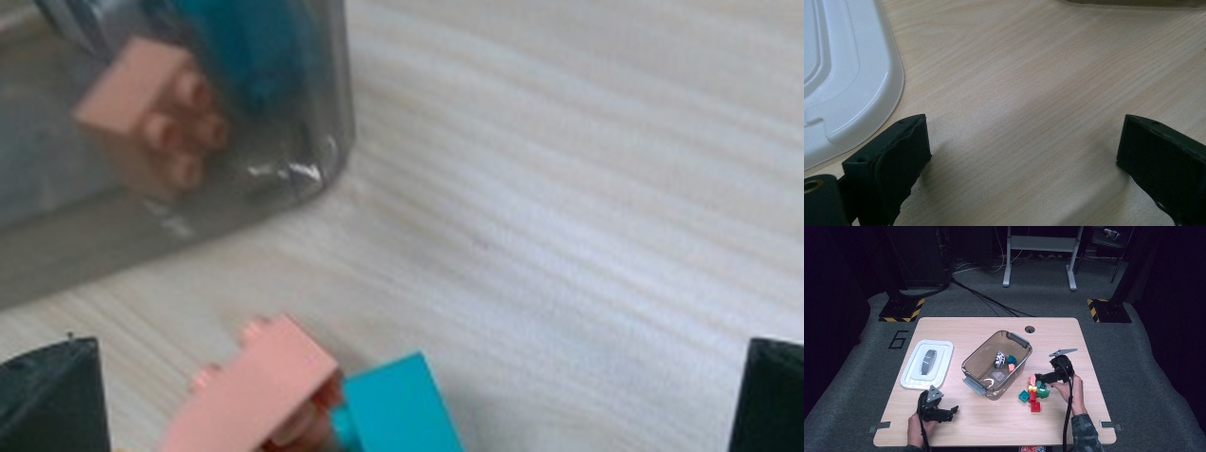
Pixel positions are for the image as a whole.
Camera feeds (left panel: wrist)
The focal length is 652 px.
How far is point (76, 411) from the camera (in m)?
0.078
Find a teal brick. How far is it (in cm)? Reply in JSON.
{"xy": [408, 441], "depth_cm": 13.4}
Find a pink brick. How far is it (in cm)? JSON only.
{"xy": [154, 115], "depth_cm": 17.8}
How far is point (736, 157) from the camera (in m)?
0.185
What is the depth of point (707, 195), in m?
0.181
